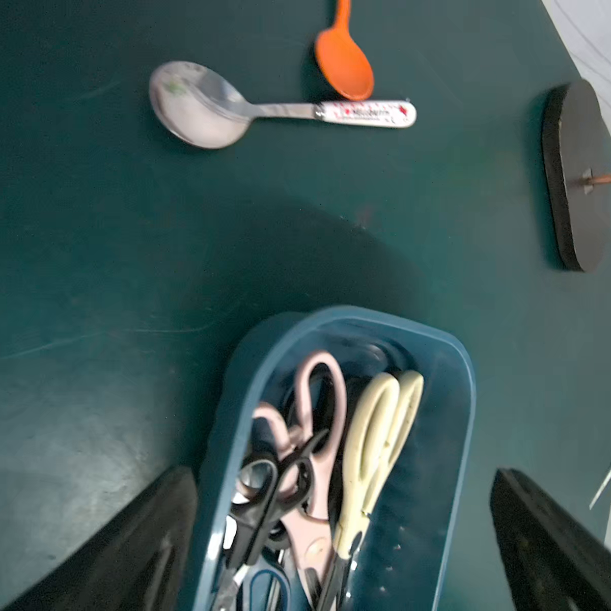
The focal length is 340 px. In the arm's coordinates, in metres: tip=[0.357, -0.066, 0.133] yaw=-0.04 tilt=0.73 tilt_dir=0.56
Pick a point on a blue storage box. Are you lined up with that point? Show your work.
Blue storage box: pixel (255, 370)
Spot straight below the gripper: (218, 378)
Error right in the picture ≈ -0.003 m
Error up in the picture ≈ 0.020 m
Picture right, in the arm's axes = (cos(yaw), sin(yaw)) = (cos(-0.04), sin(-0.04)) = (0.999, -0.040)
Picture up, in the arm's axes = (-sin(yaw), cos(yaw)) = (0.040, 0.999)
Move = error right * picture right + error up * picture up = -0.003 * (0.999, -0.040) + 0.020 * (0.040, 0.999) = (-0.002, 0.020) m
Goal = tip + move = (0.357, -0.066) + (-0.002, 0.020) = (0.355, -0.046) m
Length of the move = sqrt((-0.002)^2 + 0.020^2) = 0.02010 m
Lined up (within 0.02 m)? 0.02010 >= 0.02, so no
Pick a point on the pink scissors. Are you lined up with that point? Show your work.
Pink scissors: pixel (306, 523)
Spot straight below the gripper: (218, 378)
Error right in the picture ≈ 0.041 m
Error up in the picture ≈ -0.084 m
Picture right, in the arm's axes = (cos(yaw), sin(yaw)) = (cos(-0.04), sin(-0.04)) = (0.999, -0.040)
Picture up, in the arm's axes = (-sin(yaw), cos(yaw)) = (0.040, 0.999)
Move = error right * picture right + error up * picture up = 0.041 * (0.999, -0.040) + (-0.084) * (0.040, 0.999) = (0.038, -0.086) m
Goal = tip + move = (0.357, -0.066) + (0.038, -0.086) = (0.395, -0.152) m
Length of the move = sqrt(0.038^2 + (-0.086)^2) = 0.094 m
Lined up (within 0.02 m)? 0.094 >= 0.02, so no
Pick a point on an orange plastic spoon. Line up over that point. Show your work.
Orange plastic spoon: pixel (340, 58)
Spot straight below the gripper: (218, 378)
Error right in the picture ≈ 0.076 m
Error up in the picture ≈ 0.179 m
Picture right, in the arm's axes = (cos(yaw), sin(yaw)) = (cos(-0.04), sin(-0.04)) = (0.999, -0.040)
Picture up, in the arm's axes = (-sin(yaw), cos(yaw)) = (0.040, 0.999)
Move = error right * picture right + error up * picture up = 0.076 * (0.999, -0.040) + 0.179 * (0.040, 0.999) = (0.083, 0.176) m
Goal = tip + move = (0.357, -0.066) + (0.083, 0.176) = (0.440, 0.110) m
Length of the move = sqrt(0.083^2 + 0.176^2) = 0.195 m
Already lined up (within 0.02 m)? 0.195 >= 0.02, so no
